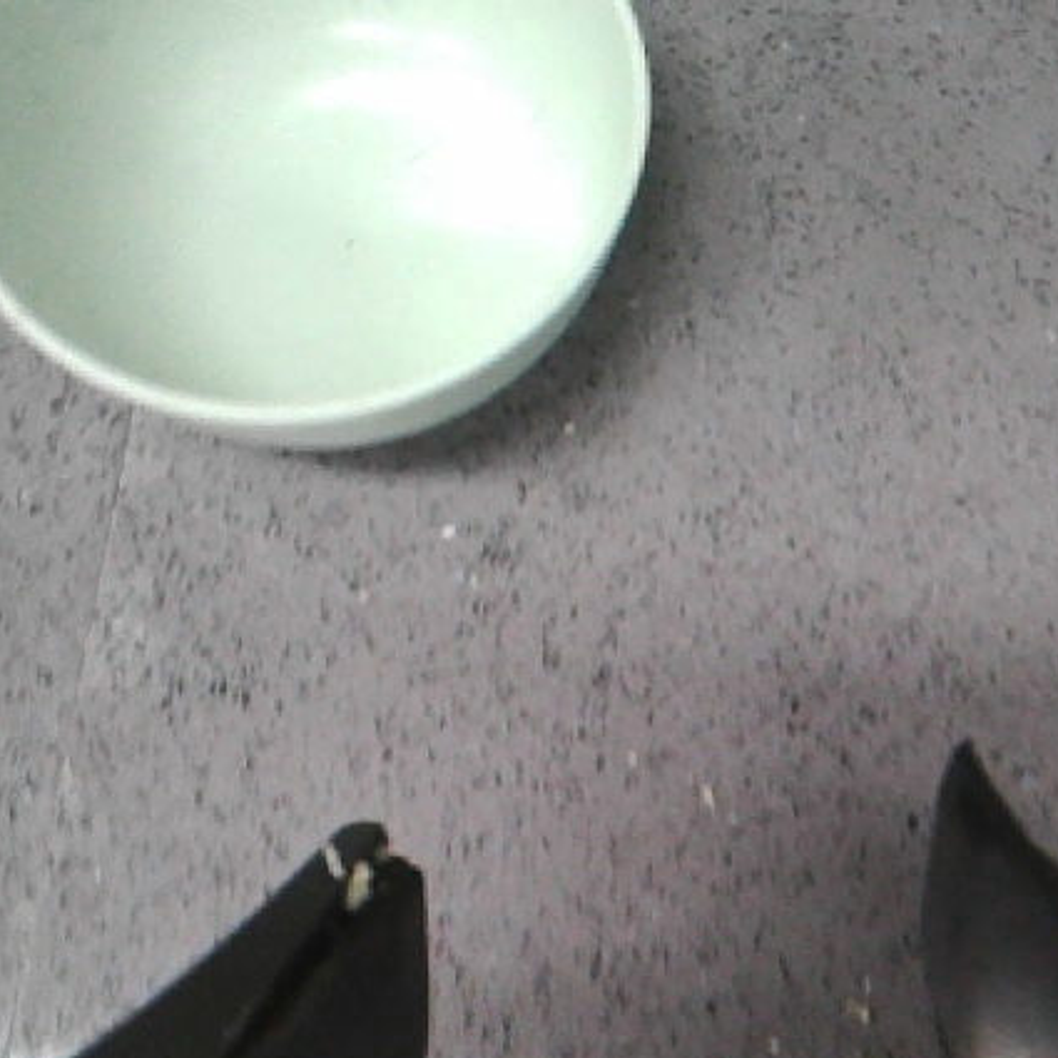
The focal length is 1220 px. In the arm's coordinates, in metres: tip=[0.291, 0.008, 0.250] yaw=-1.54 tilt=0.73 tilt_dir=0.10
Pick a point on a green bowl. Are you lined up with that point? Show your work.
Green bowl: pixel (285, 222)
Spot straight below the gripper: (708, 971)
Gap right in the image: about -0.093 m
Gap up in the image: about 0.171 m
Image right, in the arm's axes = (cos(yaw), sin(yaw)) = (cos(-1.54), sin(-1.54)) = (0.031, -1.000)
Image up, in the arm's axes = (-sin(yaw), cos(yaw)) = (1.000, 0.031)
Move = gap right * image right + gap up * image up = -0.093 * (0.031, -1.000) + 0.171 * (1.000, 0.031) = (0.168, 0.098) m
New position = tip + move = (0.291, 0.008) + (0.168, 0.098) = (0.459, 0.106) m
Distance to move = sqrt(0.168^2 + 0.098^2) = 0.194 m
Lined up (within 0.02 m)? 0.194 >= 0.02, so no
